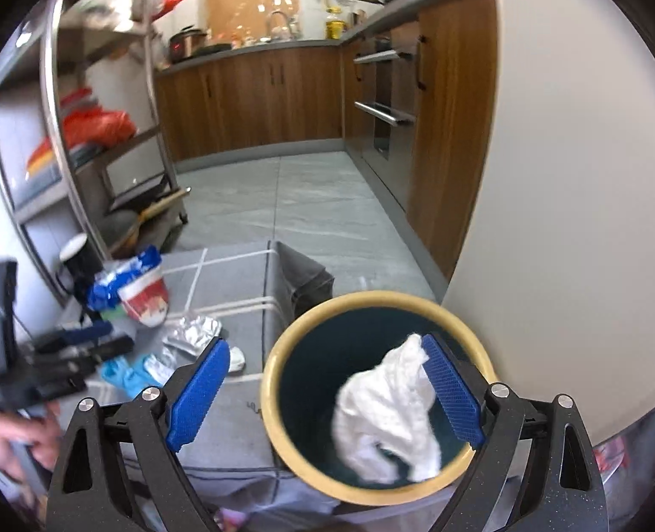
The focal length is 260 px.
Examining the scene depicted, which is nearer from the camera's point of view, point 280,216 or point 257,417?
point 257,417

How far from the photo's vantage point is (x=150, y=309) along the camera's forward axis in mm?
331

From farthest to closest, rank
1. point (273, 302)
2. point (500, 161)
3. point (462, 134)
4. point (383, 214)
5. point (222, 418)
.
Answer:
1. point (383, 214)
2. point (462, 134)
3. point (273, 302)
4. point (222, 418)
5. point (500, 161)

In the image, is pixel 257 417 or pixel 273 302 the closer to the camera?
pixel 257 417

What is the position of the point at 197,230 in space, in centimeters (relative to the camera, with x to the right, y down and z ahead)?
(-53.4, -14.7, 98.2)

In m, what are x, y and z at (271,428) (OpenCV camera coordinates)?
(-0.053, 0.154, 0.210)

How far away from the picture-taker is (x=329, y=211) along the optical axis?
1036mm

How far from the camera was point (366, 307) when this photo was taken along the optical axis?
339 millimetres

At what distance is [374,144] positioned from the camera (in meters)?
0.999

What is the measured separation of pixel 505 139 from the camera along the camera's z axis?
20.4 cm

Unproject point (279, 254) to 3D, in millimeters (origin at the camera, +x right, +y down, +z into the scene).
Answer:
(-92, -22, 494)

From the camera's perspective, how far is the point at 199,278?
427 mm

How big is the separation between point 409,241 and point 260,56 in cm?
139.4

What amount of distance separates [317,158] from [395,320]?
57.07 inches

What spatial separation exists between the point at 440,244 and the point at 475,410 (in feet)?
1.927

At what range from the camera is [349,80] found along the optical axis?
47.55 inches

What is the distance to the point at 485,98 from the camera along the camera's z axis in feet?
1.046

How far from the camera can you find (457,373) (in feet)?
0.261

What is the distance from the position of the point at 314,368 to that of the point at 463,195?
1.391 feet

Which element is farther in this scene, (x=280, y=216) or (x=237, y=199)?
(x=237, y=199)

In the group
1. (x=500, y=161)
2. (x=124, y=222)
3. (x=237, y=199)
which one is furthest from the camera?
(x=237, y=199)

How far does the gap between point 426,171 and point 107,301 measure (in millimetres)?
715

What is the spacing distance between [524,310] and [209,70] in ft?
5.955
